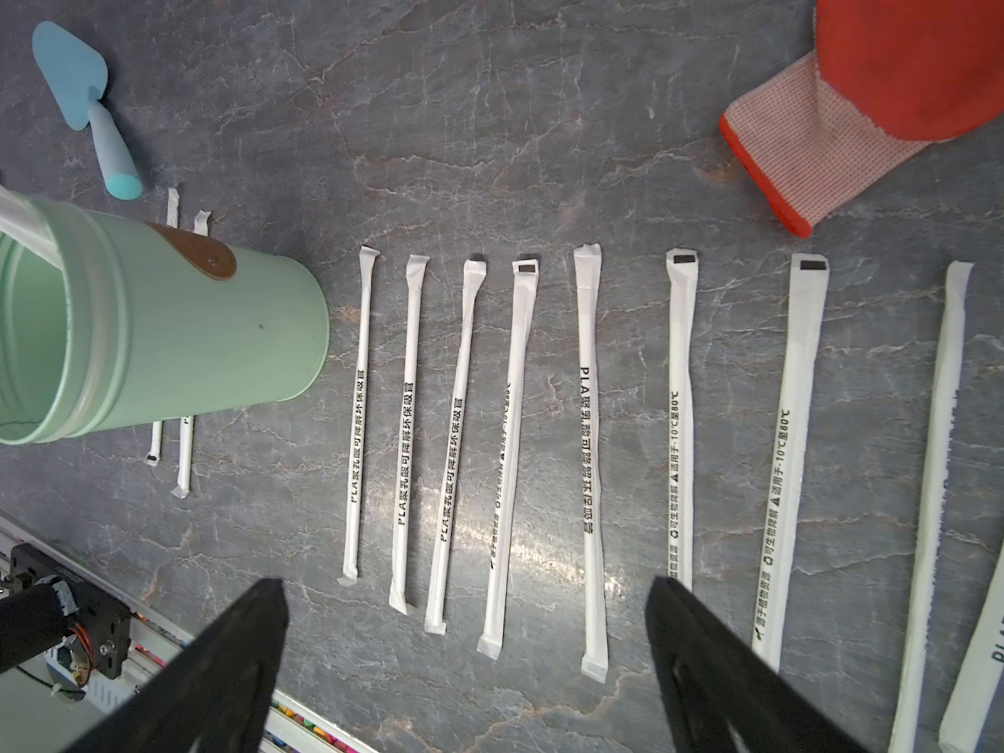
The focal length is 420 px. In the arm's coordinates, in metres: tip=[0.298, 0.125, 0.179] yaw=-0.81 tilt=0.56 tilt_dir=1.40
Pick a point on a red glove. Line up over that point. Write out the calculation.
Red glove: pixel (912, 71)
Going straight down, the gripper lands at: (563, 452)
Offset right in the picture ≈ 0.147 m
Offset up in the picture ≈ 0.167 m
Picture right, in the arm's axes = (cos(yaw), sin(yaw)) = (cos(-0.81), sin(-0.81)) = (0.689, -0.724)
Picture up, in the arm's axes = (-sin(yaw), cos(yaw)) = (0.724, 0.689)
Move = offset right * picture right + offset up * picture up = 0.147 * (0.689, -0.724) + 0.167 * (0.724, 0.689) = (0.222, 0.009) m
Goal = tip + move = (0.298, 0.125) + (0.222, 0.009) = (0.520, 0.134) m
Length of the move = sqrt(0.222^2 + 0.009^2) = 0.222 m
Lined up already (within 0.02 m)? 0.222 >= 0.02, so no
